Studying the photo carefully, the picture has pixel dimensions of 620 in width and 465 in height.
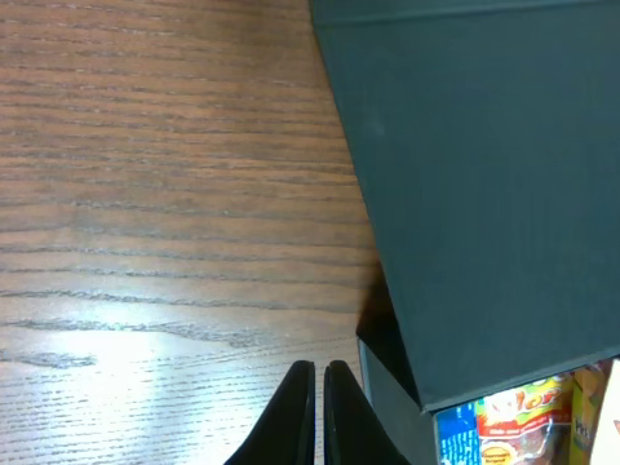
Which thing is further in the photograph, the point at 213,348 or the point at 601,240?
the point at 213,348

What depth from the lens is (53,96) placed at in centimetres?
18.5

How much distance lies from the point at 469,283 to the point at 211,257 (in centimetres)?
12.3

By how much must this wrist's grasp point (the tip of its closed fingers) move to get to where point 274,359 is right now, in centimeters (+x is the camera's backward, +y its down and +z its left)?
(-13.5, 3.6, 2.0)

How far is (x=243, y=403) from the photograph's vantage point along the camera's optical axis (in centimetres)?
23.0

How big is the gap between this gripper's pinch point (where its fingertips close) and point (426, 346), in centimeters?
8.0

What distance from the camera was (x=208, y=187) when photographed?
206mm

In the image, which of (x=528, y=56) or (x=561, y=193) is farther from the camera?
(x=528, y=56)

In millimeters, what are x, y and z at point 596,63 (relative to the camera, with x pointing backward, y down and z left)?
(-224, -92, -156)

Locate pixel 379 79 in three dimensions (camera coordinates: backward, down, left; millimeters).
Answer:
(-194, -71, -32)

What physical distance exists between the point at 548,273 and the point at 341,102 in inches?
4.64

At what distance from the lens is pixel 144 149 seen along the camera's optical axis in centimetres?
19.7

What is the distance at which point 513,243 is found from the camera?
18.1 centimetres

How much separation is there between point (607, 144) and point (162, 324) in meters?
0.244

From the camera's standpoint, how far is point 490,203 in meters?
0.185

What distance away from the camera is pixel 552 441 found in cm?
21.4

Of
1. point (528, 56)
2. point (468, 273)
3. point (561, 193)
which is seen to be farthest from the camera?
point (528, 56)

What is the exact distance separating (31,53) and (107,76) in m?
0.031

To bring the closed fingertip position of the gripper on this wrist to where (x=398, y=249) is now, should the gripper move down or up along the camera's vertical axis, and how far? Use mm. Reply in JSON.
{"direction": "up", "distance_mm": 27}

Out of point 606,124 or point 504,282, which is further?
point 606,124

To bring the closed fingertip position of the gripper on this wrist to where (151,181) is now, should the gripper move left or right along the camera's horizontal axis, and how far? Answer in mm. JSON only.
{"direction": "left", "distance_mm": 76}

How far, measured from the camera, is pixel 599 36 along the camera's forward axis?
9.06 inches

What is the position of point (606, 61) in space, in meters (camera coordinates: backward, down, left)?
(-0.226, -0.094, -0.163)

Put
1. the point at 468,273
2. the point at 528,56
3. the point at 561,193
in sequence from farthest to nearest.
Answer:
the point at 528,56 → the point at 561,193 → the point at 468,273

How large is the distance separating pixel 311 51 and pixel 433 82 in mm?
61

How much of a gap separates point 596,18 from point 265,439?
0.285 m

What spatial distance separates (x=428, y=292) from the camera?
0.549ft
